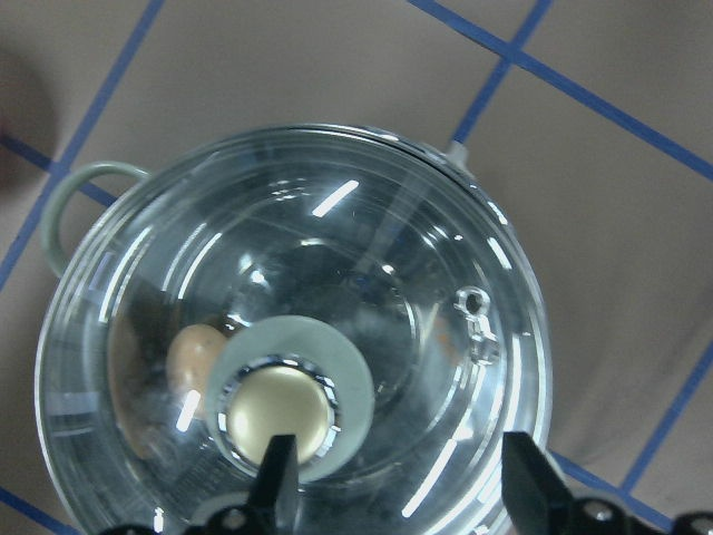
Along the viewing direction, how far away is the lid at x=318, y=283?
The camera's distance to the lid comes out to 32.9 cm.
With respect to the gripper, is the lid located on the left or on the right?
The side of the gripper that the lid is on is the left.
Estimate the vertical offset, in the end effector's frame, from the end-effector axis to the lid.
In the gripper frame, the vertical correction needed to align with the lid is 3.2 cm up.
